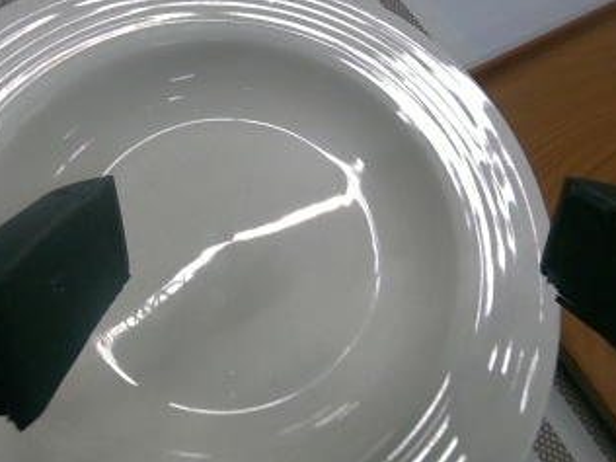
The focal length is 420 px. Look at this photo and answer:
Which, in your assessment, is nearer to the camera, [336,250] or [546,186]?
[336,250]

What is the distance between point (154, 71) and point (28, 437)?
5.03 inches

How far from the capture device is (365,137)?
16.7 cm

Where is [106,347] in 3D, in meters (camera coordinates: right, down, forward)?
(-0.066, 0.038, 0.138)

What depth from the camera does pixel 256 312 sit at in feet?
0.487

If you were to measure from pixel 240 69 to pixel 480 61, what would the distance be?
0.121 metres

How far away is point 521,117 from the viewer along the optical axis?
0.197m

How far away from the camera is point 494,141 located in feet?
0.505

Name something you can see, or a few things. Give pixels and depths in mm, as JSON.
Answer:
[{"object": "plate", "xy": [266, 238], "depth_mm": 158}]

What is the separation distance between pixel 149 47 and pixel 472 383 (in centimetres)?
16.2

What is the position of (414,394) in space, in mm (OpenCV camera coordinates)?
(33, 50, 130)

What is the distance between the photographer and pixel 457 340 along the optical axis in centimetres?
13.3

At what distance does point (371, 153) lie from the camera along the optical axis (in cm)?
16.6

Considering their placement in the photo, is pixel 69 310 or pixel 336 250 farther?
pixel 336 250

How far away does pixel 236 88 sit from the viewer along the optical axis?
0.557 feet

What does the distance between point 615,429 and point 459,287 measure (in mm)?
82

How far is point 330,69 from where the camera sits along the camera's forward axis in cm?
16.5

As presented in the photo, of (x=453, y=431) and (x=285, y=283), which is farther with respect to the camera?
(x=285, y=283)
